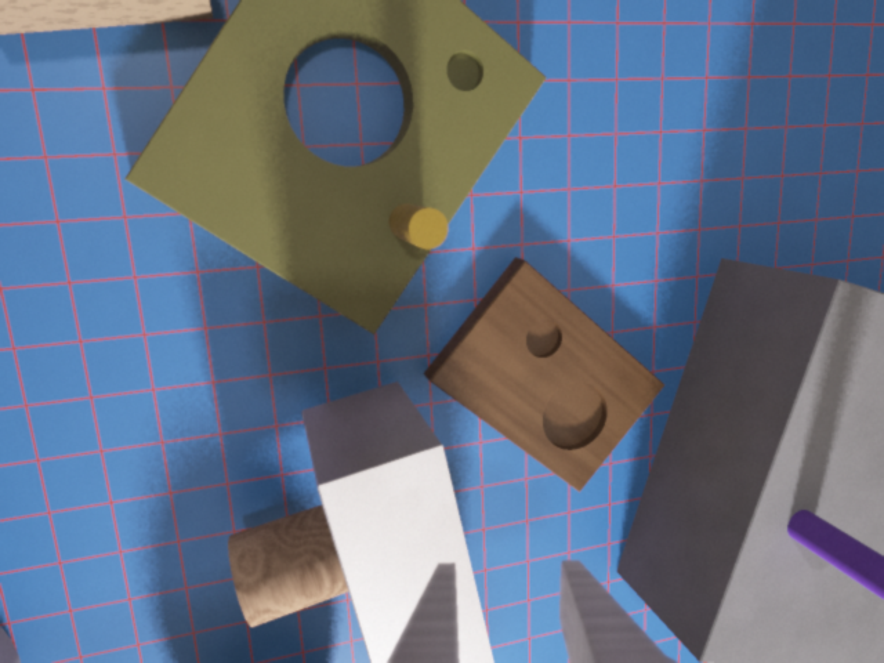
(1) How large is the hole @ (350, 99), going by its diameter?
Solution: about 37 mm
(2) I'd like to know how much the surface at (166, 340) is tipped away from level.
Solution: about 0°
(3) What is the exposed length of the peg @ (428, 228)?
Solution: about 27 mm
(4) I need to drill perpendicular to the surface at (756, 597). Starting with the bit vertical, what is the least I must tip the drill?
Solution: about 0°
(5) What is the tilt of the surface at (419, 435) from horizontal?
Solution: about 90°
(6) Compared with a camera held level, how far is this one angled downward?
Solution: about 69°
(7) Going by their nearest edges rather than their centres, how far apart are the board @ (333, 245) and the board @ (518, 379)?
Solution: about 26 mm
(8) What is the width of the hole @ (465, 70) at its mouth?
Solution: about 12 mm
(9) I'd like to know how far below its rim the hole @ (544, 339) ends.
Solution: about 3 mm
